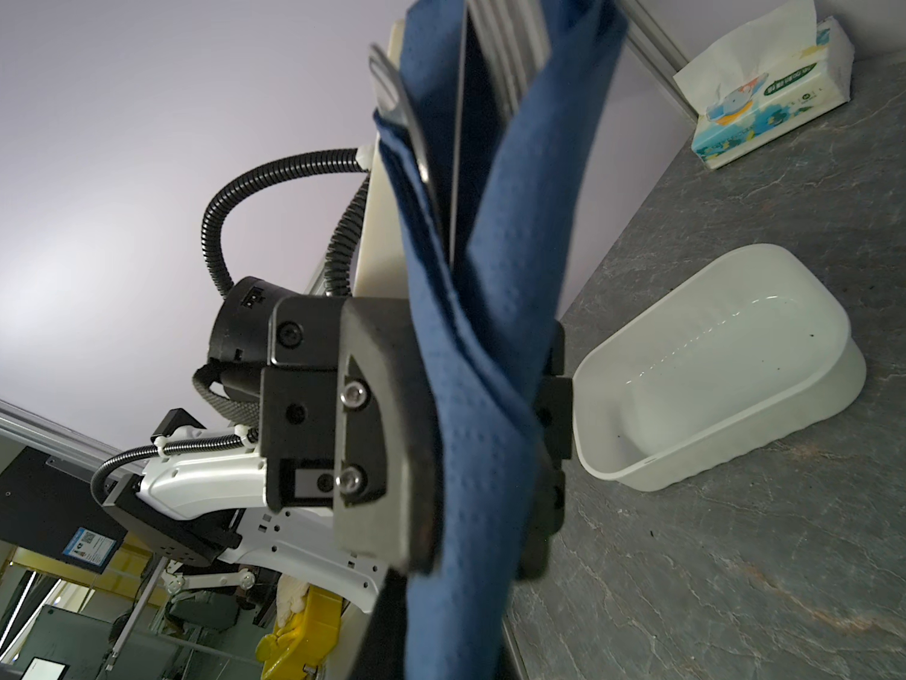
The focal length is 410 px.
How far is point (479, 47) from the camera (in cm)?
5.9
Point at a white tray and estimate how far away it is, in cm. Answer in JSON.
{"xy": [734, 363], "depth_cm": 40.8}
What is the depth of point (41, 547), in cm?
73.6
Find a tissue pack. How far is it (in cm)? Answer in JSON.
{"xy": [803, 86], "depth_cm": 43.8}
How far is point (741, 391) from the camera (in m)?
0.391
